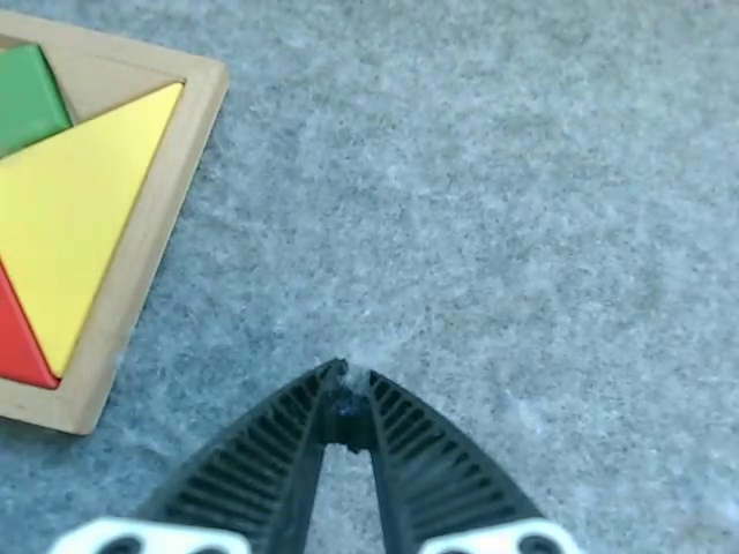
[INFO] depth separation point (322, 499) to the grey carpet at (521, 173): 3.5 centimetres.
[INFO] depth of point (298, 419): 10.8 centimetres.
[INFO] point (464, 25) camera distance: 19.5 centimetres.
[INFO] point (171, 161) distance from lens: 15.9 centimetres.
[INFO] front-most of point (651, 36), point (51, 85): Point (51, 85).
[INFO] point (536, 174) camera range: 17.8 centimetres.
